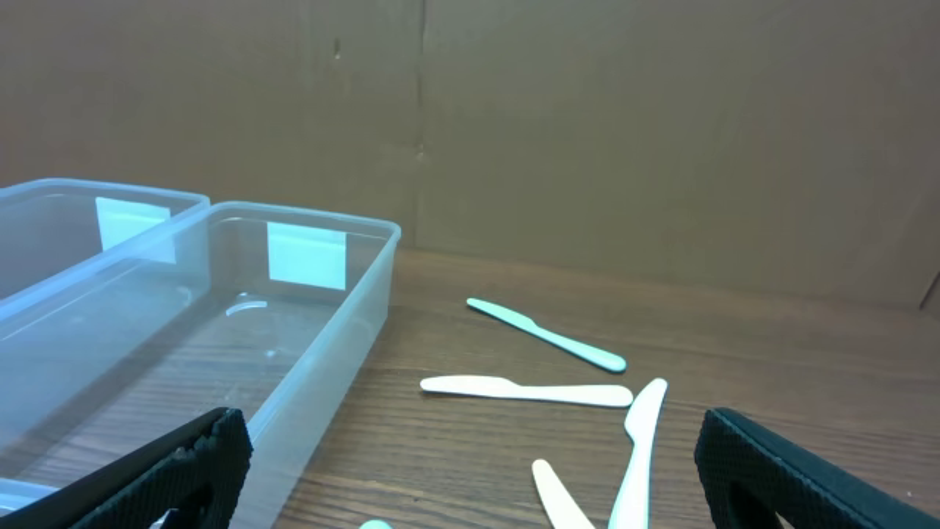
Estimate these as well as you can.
Exercise: find the lateral displacement from the fingertips to the pale utensil at x=461, y=384.

0.2 inches to the left

What's the z-distance of the pale utensil at x=461, y=384 from the camera?
A) 15.7 inches
B) 58.8 inches
C) 8.1 inches
D) 30.3 inches

A) 15.7 inches

